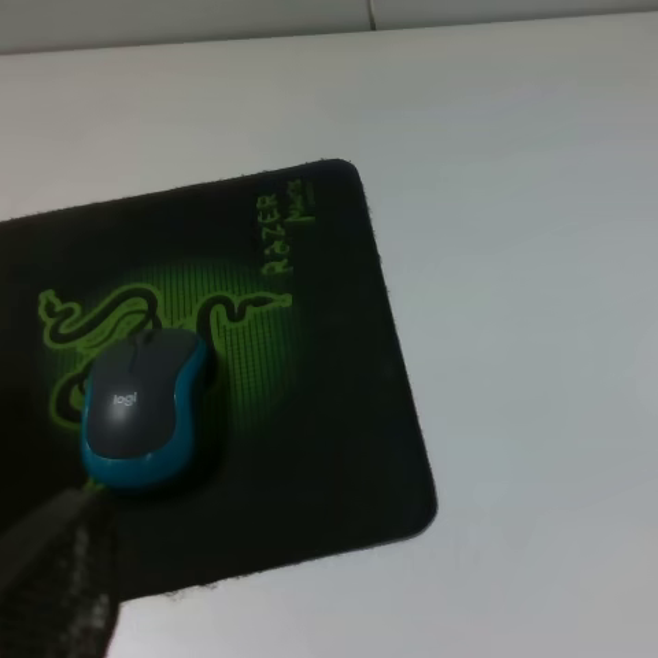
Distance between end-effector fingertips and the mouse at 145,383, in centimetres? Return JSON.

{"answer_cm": 31.0}

